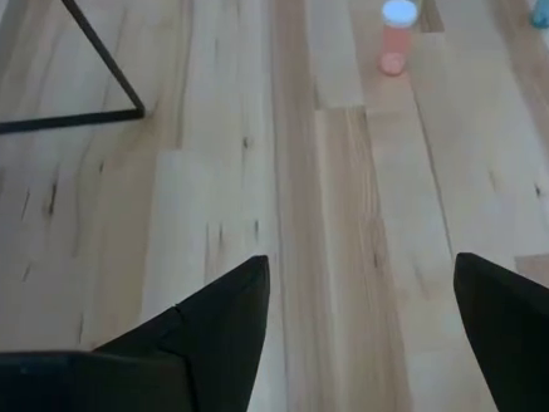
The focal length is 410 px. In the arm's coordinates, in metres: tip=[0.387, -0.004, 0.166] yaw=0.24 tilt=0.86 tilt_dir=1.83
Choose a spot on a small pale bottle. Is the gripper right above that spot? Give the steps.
Small pale bottle: pixel (400, 10)
Spot straight below the gripper: (349, 364)
Error right in the picture: about 0.046 m
Error up in the picture: about 0.248 m
Picture right, in the arm's axes = (cos(yaw), sin(yaw)) = (cos(0.24), sin(0.24)) = (0.971, 0.238)
Picture up, in the arm's axes = (-sin(yaw), cos(yaw)) = (-0.238, 0.971)
Move = error right * picture right + error up * picture up = 0.046 * (0.971, 0.238) + 0.248 * (-0.238, 0.971) = (-0.014, 0.252) m
Goal = tip + move = (0.387, -0.004) + (-0.014, 0.252) = (0.373, 0.248) m
Length of the move = sqrt((-0.014)^2 + 0.252^2) = 0.252 m
Lined up (within 0.02 m)? 0.252 >= 0.02, so no
